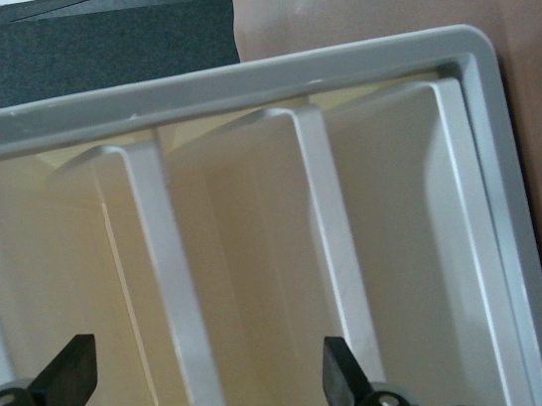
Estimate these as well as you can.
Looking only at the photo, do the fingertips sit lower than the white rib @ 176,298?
Yes
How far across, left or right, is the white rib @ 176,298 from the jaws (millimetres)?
Left by 12 millimetres
